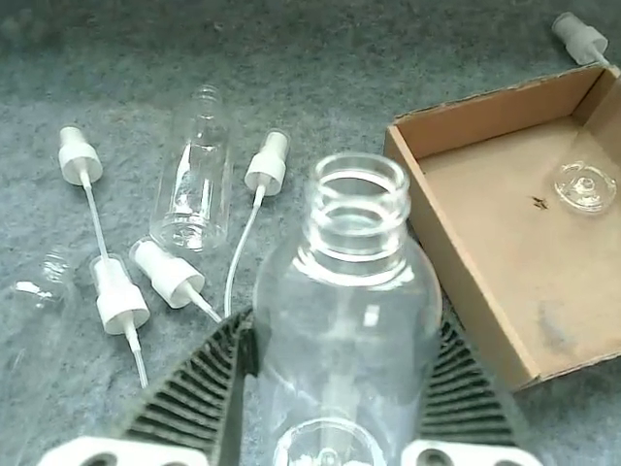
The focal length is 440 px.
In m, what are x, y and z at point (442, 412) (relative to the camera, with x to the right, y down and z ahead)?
(0.025, 0.037, 0.090)

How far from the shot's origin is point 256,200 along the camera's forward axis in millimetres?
264

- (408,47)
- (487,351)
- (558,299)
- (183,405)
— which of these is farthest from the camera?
(408,47)

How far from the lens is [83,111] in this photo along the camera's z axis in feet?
1.043

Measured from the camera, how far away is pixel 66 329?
23.8 cm

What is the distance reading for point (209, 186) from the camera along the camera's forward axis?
0.931 ft

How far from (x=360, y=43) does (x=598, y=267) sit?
0.774 ft

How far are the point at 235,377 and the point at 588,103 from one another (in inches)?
11.83

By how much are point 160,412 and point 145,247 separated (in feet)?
0.579

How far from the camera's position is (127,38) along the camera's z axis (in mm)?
357

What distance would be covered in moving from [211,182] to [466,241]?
16.5 centimetres

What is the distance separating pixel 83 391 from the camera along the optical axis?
222mm

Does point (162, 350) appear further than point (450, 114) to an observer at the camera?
No

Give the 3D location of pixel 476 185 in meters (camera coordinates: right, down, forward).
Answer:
(0.099, -0.031, 0.281)

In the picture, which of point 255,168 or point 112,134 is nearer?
point 255,168

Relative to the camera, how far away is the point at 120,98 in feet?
1.062

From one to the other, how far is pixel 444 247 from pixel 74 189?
0.234m

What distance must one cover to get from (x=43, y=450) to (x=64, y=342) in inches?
2.09

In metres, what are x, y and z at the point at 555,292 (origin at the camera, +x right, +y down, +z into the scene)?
(0.130, 0.033, 0.244)

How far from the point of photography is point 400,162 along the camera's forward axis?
251mm

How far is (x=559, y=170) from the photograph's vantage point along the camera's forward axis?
286 mm

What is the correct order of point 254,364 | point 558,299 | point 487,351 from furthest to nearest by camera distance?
point 558,299
point 487,351
point 254,364

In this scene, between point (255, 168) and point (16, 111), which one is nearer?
point (255, 168)
